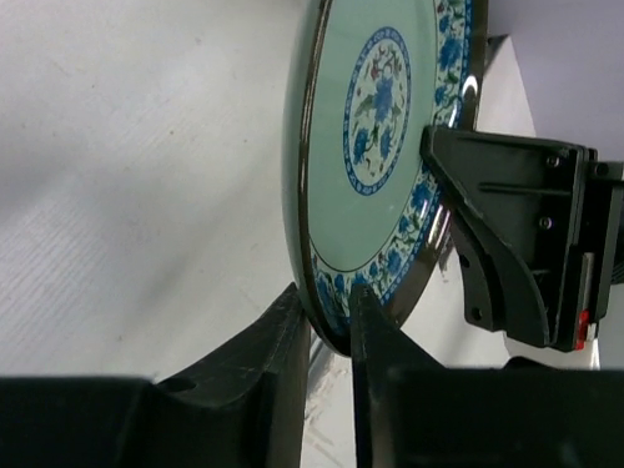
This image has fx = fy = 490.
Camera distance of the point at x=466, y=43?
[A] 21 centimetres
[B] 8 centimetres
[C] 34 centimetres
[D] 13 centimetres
A
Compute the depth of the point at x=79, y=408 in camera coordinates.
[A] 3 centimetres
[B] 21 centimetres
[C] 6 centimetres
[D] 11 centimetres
A
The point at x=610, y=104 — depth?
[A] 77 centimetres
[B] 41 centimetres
A
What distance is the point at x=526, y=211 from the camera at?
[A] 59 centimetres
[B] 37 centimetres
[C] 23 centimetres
C
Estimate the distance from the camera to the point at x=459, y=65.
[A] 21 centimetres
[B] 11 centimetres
A
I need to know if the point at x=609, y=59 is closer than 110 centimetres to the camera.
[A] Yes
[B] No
A
